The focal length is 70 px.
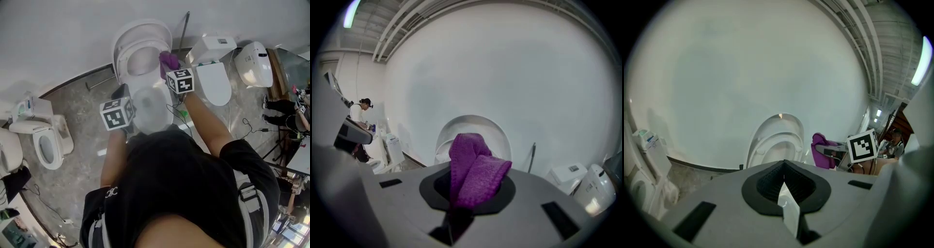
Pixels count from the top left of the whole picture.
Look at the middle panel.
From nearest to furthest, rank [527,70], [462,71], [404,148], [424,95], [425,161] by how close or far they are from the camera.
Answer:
1. [527,70]
2. [462,71]
3. [424,95]
4. [425,161]
5. [404,148]

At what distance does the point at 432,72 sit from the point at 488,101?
2.246 feet

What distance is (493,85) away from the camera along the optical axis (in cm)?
51.9

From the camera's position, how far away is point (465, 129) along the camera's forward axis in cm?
34.2

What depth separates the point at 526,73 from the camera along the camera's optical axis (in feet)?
1.341

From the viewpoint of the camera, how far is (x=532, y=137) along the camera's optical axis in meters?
0.481

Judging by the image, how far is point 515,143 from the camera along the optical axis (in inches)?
21.36

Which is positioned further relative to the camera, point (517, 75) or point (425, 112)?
point (425, 112)

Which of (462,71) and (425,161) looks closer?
(462,71)

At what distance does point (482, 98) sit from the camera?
566 mm

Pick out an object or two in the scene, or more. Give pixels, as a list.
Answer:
- purple cloth [474,174]

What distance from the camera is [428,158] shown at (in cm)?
97.3

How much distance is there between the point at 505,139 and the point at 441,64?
871mm

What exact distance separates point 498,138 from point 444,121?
58.7 centimetres

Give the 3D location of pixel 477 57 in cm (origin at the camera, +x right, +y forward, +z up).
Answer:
(7.7, 49.8, 57.9)

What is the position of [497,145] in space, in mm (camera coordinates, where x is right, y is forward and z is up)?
(120, 288, -91)

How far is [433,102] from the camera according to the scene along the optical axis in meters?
0.728

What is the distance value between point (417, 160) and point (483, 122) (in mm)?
1451
